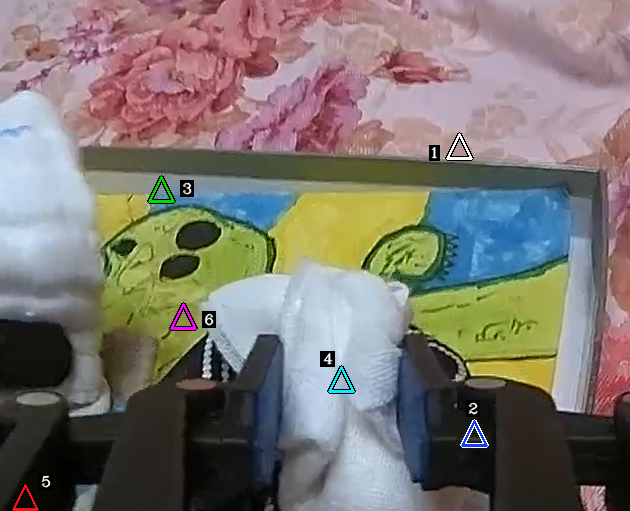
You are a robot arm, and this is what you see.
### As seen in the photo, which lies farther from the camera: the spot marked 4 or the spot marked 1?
That's the spot marked 1.

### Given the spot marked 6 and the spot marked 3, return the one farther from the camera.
That's the spot marked 3.

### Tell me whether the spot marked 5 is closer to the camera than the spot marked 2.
yep

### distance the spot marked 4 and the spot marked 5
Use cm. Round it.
~7 centimeters

